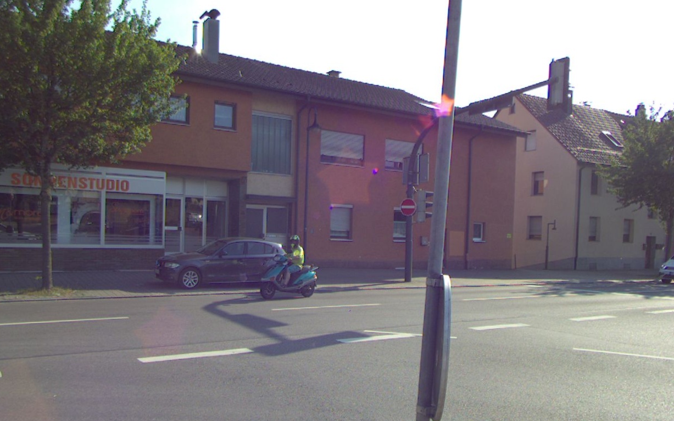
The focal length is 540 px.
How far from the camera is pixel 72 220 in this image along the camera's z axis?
17.6m

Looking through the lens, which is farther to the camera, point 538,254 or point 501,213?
point 538,254

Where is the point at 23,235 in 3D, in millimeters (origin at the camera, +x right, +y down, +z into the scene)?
(-10044, 739, 16421)

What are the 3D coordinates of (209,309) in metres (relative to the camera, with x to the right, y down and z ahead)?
(-2.54, 1.88, 10.42)

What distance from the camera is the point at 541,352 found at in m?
7.54

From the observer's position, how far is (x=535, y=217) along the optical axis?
34764 mm

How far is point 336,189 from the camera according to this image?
23590mm

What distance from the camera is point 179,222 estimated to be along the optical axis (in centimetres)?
2048

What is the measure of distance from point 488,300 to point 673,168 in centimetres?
2050

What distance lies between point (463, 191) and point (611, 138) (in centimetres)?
1488

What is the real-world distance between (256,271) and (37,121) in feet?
23.4

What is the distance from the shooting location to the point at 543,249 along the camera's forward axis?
33.8 m

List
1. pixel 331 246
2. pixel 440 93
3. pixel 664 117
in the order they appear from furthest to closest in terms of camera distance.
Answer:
pixel 664 117 → pixel 331 246 → pixel 440 93

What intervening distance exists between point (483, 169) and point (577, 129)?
34.2 ft

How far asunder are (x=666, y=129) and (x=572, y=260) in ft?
26.7

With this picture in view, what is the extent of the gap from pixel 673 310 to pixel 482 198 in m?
16.3

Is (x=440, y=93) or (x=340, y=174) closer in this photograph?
(x=440, y=93)

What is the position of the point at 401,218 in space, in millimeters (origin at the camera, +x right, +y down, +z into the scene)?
(2990, 377, 26020)

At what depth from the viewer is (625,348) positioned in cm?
817

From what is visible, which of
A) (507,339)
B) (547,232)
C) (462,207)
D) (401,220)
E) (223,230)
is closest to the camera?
(507,339)

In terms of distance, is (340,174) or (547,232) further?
(547,232)

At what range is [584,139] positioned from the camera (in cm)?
3515

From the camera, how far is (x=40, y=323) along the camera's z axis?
828 centimetres
